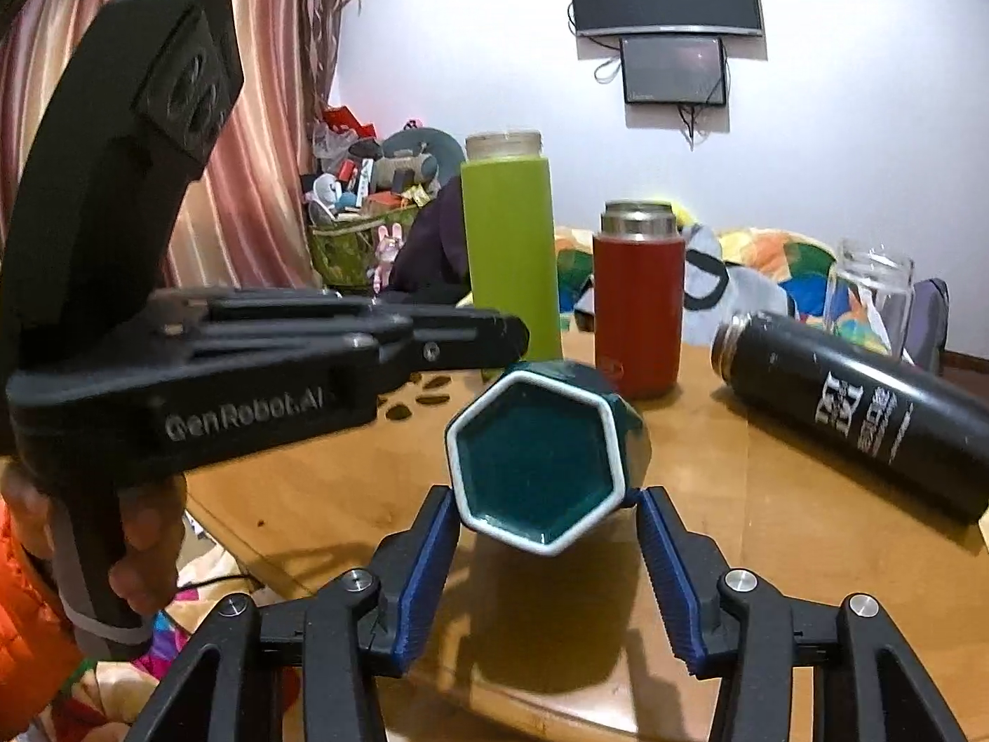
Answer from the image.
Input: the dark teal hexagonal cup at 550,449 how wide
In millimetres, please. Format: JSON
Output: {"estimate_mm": 50}
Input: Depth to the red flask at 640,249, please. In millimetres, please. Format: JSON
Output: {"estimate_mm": 245}
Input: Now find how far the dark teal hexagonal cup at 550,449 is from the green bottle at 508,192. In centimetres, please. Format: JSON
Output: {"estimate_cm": 21.0}
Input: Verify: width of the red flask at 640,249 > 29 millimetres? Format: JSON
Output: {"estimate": true}
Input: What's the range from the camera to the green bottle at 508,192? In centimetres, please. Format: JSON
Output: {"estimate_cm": 26.0}
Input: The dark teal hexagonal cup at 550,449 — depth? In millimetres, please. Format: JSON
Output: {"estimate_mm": 108}
